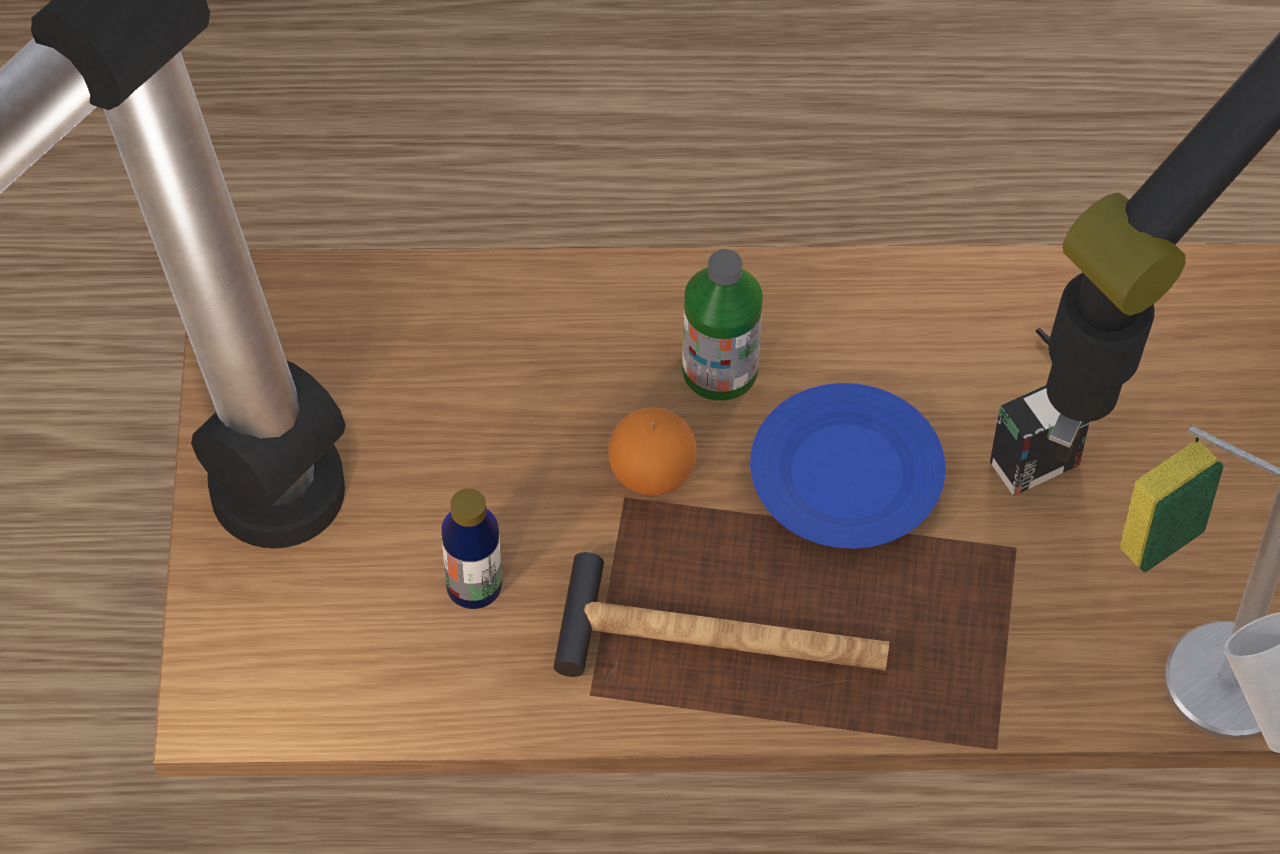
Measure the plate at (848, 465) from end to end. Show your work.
Physical size ≈ 17.3 cm
Endpoints: (750, 465), (944, 465)
Apparent size = 944 − 750 = 194 px
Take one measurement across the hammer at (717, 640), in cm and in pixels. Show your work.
Physical size ≈ 25.1 cm
Endpoints: (564, 611), (850, 665)
Apparent size = √((850 − 564)² + (665 − 611)²) = 291 px
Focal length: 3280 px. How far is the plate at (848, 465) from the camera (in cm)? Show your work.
Depth = focal length × physical size ÷ apparent size = 3280 × 17.3 ÷ 194 = 292.5 cm
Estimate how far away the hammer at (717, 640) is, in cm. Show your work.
Depth = focal length × physical size ÷ apparent size = 3280 × 25.1 ÷ 291 = 282.9 cm
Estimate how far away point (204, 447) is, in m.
2.82
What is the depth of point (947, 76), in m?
4.27
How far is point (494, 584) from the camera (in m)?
2.84
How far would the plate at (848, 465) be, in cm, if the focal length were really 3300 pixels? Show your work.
Depth = focal length × physical size ÷ apparent size = 3300 × 17.3 ÷ 194 = 294.3 cm
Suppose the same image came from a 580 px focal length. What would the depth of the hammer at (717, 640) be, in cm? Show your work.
Depth = focal length × physical size ÷ apparent size = 580 × 25.1 ÷ 291 = 50.0 cm
